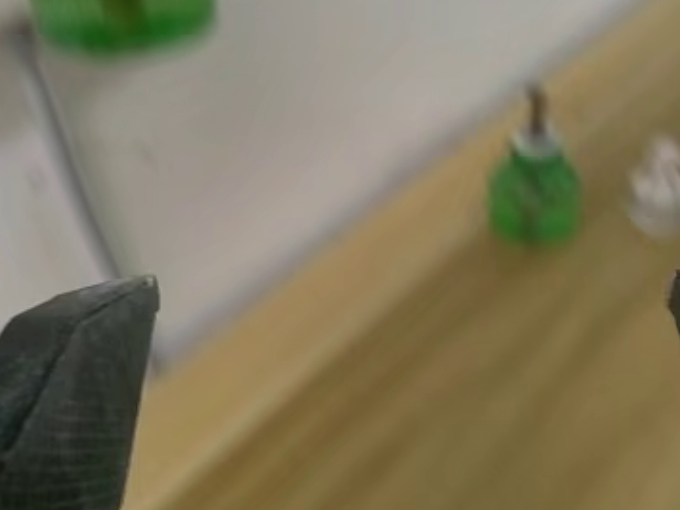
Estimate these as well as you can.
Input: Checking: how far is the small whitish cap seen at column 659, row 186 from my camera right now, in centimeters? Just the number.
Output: 35.1
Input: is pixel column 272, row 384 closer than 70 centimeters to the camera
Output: Yes
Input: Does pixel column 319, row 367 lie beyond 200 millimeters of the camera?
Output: Yes
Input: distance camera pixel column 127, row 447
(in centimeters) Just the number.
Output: 8.5
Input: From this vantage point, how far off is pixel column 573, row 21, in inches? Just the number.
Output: 18.8
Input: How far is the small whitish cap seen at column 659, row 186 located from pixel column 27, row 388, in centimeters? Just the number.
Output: 33.8
